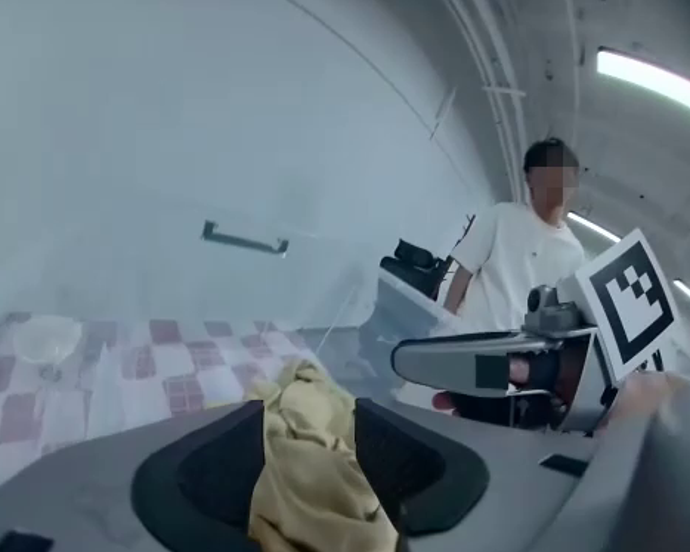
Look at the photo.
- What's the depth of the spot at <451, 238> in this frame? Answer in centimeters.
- Somewhere near 288.1 cm.
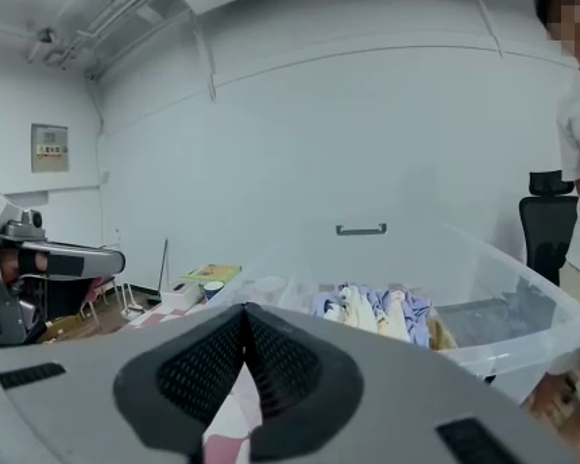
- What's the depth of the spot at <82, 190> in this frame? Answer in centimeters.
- Somewhere near 160.6 cm.
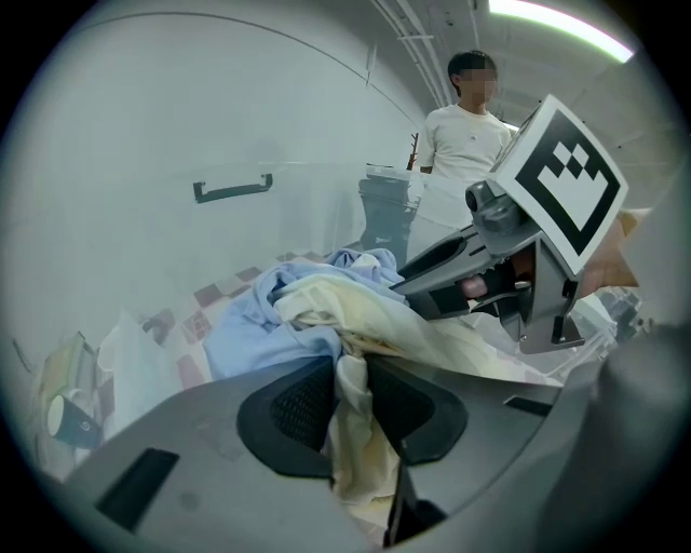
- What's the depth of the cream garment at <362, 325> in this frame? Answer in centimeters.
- Somewhere near 9.8 cm.
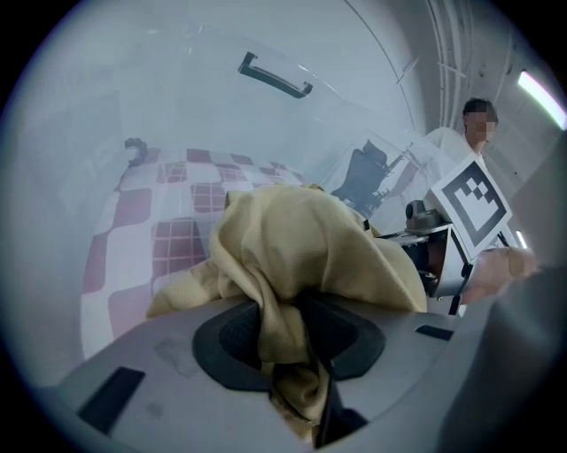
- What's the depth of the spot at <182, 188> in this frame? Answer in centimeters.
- Somewhere near 21.2 cm.
